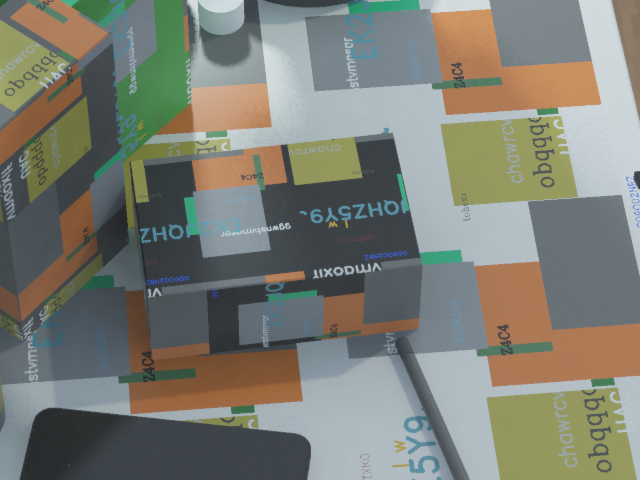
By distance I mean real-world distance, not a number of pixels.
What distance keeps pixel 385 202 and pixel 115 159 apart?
0.16 meters

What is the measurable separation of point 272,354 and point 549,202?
0.678 ft

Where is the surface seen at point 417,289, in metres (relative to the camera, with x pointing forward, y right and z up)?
(1.469, 0.057, -0.029)

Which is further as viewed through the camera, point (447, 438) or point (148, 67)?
point (148, 67)

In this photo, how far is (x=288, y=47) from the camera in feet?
5.38

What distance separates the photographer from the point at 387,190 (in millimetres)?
1486

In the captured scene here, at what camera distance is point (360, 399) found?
57.85 inches

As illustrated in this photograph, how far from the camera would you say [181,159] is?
149.9cm

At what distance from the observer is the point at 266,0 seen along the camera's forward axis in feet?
5.45

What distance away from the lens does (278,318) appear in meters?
1.47

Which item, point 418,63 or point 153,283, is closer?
point 153,283

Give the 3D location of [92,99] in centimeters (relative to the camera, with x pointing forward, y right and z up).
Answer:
(141.2, -12.7, 7.9)

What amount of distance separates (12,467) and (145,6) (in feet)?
0.94

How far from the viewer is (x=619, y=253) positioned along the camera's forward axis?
5.046 ft

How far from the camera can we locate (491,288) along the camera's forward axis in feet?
4.99

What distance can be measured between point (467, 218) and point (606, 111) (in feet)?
0.42

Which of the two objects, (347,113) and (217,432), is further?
(347,113)
